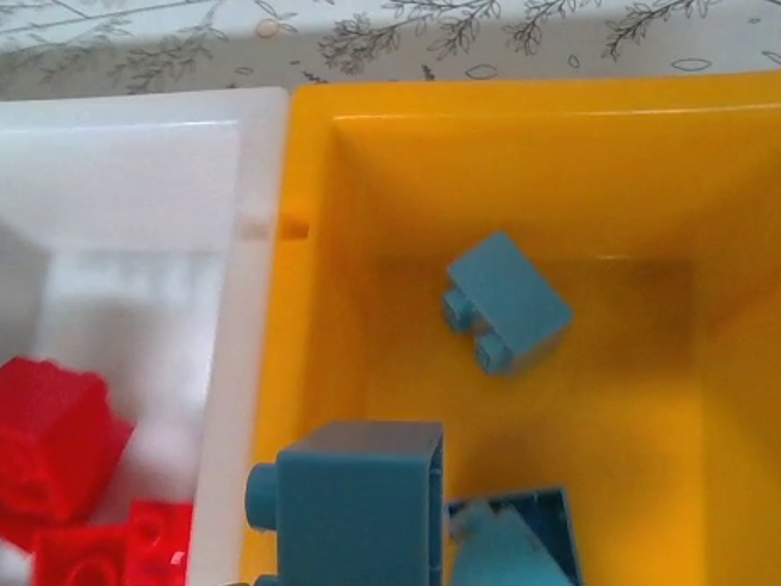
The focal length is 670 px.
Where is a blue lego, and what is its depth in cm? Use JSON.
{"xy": [500, 299], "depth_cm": 16.1}
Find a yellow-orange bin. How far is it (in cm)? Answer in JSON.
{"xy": [691, 209], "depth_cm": 17.0}
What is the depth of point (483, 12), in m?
0.23
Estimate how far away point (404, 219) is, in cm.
18.6
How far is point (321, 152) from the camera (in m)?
0.14
